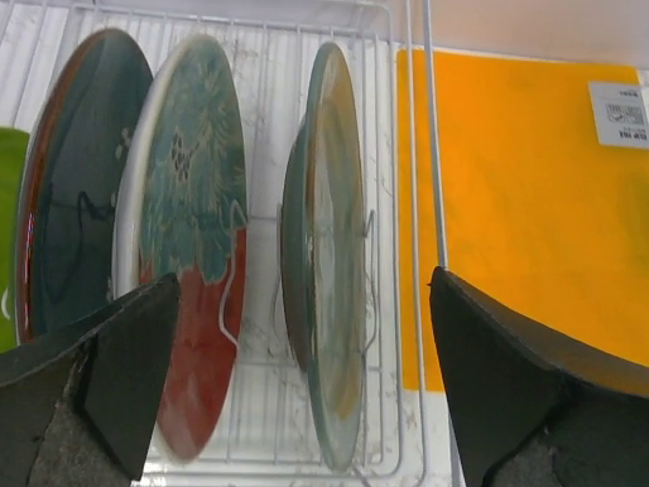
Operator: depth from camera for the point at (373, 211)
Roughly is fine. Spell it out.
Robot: Four hundred seventeen millimetres
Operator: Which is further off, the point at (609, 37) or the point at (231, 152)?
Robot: The point at (609, 37)
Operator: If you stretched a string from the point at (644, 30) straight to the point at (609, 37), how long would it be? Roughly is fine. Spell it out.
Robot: Twenty-nine millimetres
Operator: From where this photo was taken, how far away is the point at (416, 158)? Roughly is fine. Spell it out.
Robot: Four hundred thirty-eight millimetres
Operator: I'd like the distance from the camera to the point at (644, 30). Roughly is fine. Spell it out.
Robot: Four hundred sixty millimetres
